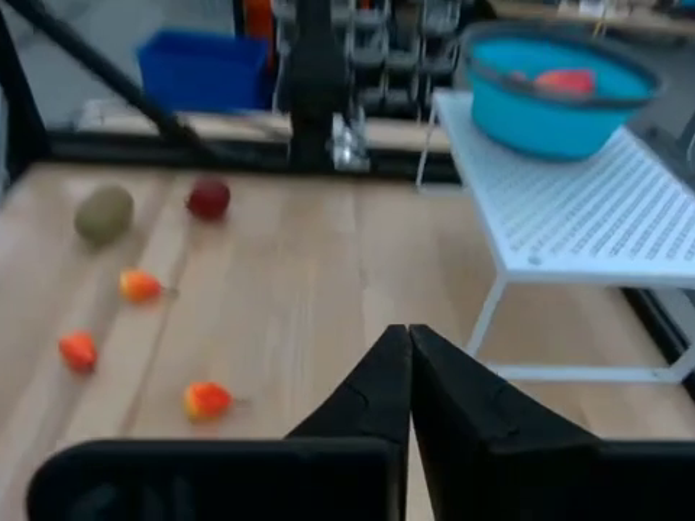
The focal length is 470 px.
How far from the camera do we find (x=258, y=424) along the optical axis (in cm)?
37.1

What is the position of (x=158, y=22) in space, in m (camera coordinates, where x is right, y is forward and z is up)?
(-1.266, 3.166, 1.599)

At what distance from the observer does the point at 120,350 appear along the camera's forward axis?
0.412 metres

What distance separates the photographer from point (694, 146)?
2.678 m

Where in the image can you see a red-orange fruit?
(562,80)

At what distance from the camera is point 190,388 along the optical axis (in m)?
0.366

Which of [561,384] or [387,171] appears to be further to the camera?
[387,171]

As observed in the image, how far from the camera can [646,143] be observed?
109.43 inches

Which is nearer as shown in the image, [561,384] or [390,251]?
[561,384]

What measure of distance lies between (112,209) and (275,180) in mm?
208

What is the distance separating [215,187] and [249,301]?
157mm

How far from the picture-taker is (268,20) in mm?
2364

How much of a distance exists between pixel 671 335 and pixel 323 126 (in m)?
0.462

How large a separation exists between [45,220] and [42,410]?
25.6 centimetres

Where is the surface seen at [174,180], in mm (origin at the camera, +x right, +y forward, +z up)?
(-225, 615, 105)

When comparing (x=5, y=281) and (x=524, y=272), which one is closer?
(x=524, y=272)

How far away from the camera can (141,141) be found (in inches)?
25.36

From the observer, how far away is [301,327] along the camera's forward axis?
0.448m
